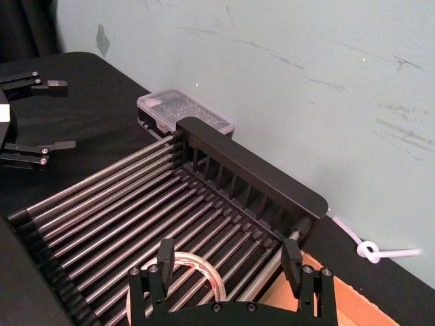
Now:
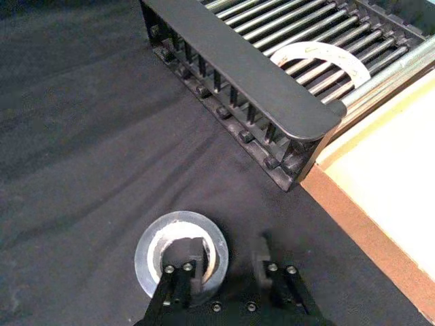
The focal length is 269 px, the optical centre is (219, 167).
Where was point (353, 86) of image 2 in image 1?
[214, 296]
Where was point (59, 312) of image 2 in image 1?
out of view
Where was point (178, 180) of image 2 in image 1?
out of view
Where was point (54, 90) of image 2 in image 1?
out of view
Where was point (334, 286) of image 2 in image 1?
out of view
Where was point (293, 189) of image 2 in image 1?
out of view
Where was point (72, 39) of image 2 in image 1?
out of view
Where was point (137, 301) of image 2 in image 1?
out of view
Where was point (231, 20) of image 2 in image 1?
[105, 224]
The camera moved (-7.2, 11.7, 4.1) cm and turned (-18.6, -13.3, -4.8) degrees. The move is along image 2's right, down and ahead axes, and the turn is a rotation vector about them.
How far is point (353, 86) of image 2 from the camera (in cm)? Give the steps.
Same point in image 1: (214, 296)
Lens distortion: small
Corrected for the turn = (214, 296) rotated by (18.6, 13.3, 4.8) degrees = (269, 203)
Shift in y = 203 - 86 = 117 px
Pixels from centre = 203 - 167 = 36 px
Depth = (focal length · move down - pixels from centre · move ahead) / shift = (269 · 11.7 - 36 · 4.1) / 117 = (3147.3 - 147.6) / 117 = 2999.7 / 117 = 25.6 cm
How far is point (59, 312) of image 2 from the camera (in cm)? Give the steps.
Same point in image 1: out of view, so can't triangulate
Depth ≈ 17.7 cm
